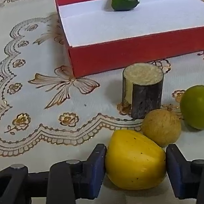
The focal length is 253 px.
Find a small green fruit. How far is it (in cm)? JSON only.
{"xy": [124, 1], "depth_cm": 37.6}
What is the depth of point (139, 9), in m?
0.394
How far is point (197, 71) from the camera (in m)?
0.263
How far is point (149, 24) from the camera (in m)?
0.351
